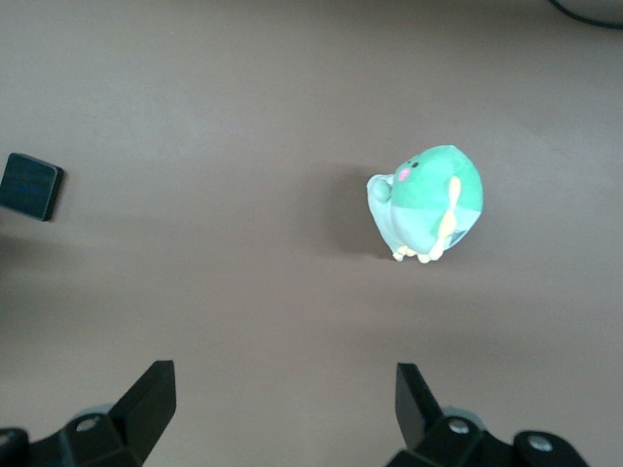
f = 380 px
Relative to the camera, pixel (320, 327) sits at a depth of 59.5 cm.
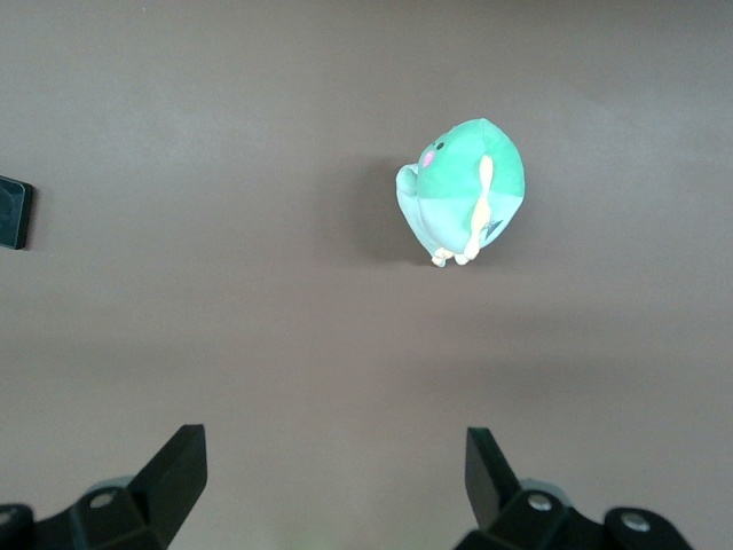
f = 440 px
Relative to the camera, pixel (699, 346) sits at a depth of 61.1 cm.
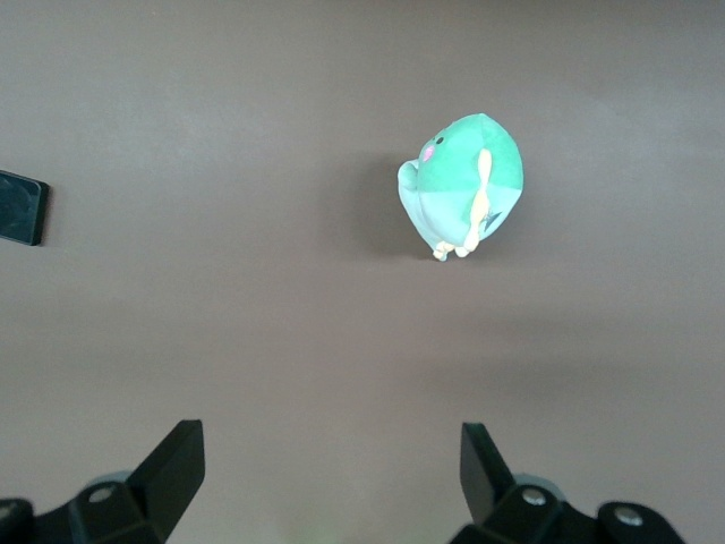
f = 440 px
Relative to the camera, pixel (588, 49) sits at a depth of 55.7 cm.
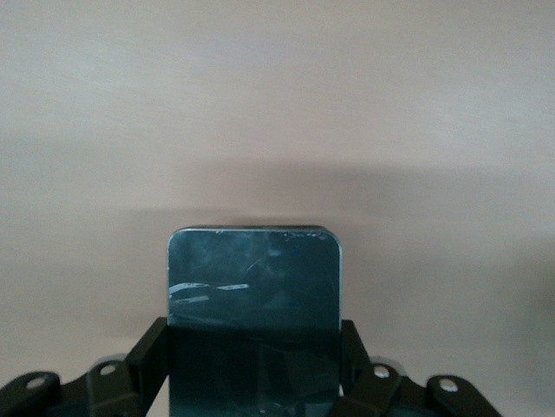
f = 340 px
Relative to the camera, pixel (479, 47) sits at a depth of 19.4 cm.
